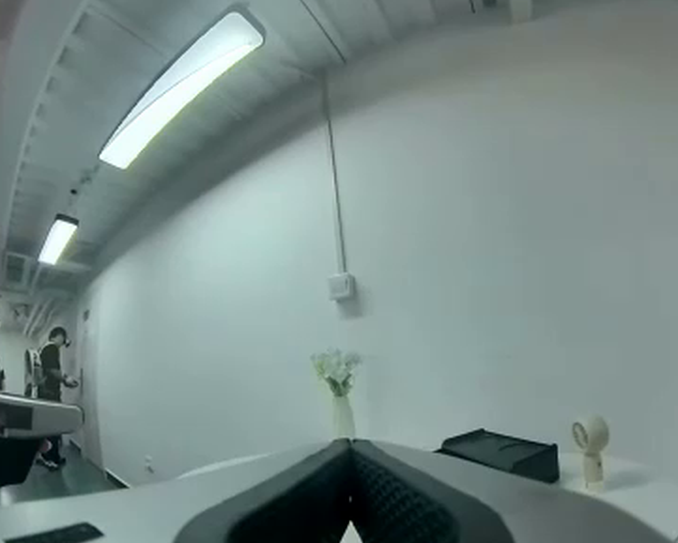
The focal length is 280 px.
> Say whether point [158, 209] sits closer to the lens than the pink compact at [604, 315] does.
Not in this picture.
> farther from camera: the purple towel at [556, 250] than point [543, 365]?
Not found.
> Say the depth of the box at [502, 453].
0.46 metres.
